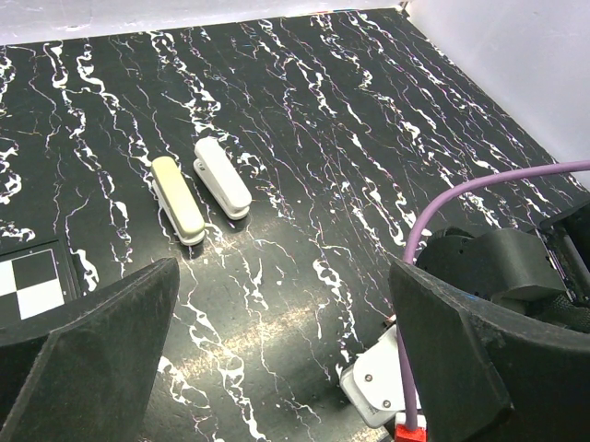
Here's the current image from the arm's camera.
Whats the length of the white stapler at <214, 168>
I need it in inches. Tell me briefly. close to 4.3 inches
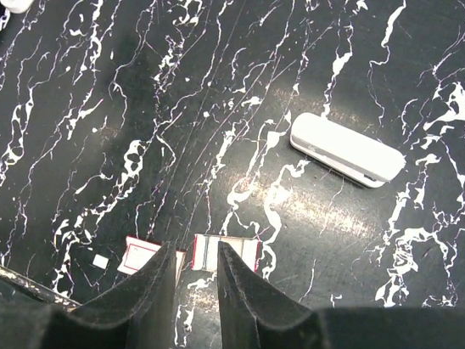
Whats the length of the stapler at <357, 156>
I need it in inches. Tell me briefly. close to 4.1 inches
